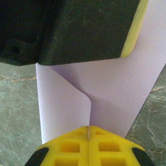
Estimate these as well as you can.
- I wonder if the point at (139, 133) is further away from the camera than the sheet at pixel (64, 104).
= no
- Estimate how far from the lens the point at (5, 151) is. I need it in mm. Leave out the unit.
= 126
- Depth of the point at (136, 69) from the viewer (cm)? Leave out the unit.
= 9.3
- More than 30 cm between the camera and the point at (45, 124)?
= no
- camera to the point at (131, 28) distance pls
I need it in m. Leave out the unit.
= 0.060
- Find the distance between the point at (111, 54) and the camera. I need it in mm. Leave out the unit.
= 60
